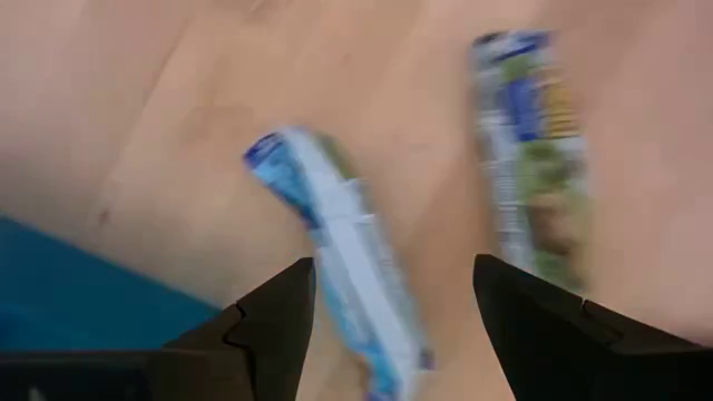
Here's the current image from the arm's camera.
**What is the depth value of the slim silver-blue foil-wrapped granola bar near <339, 252>? Report lengths in cm. Roughly is fine. Answer in JSON.**
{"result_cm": 15}

**Which would the camera see as farther away: the spot at pixel <274, 319> or the spot at pixel <314, 52>? Answer in JSON.**
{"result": "spot at pixel <314, 52>"}

**Tell me the distance from the viewpoint to the spot at pixel <381, 226>. Report lengths in cm. Roughly is fine. Answer in JSON.**
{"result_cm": 17}

**Find the distance between the spot at pixel <375, 281> and the camera. Report lengths in cm. Roughly is fine. Answer in JSON.**
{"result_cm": 15}

**How distant is the slim silver-blue foil-wrapped granola bar near <339, 252> from the spot at pixel <314, 52>? Report lengths in cm. Roughly is fine. Answer in JSON.**
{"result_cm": 9}

**distance from camera to the spot at pixel <152, 43>? Report lengths in cm. Roughly is fine. Answer in JSON.**
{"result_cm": 17}

**distance camera the spot at pixel <183, 198>
Report lengths in cm. Roughly is fine. Answer in JSON.**
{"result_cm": 17}

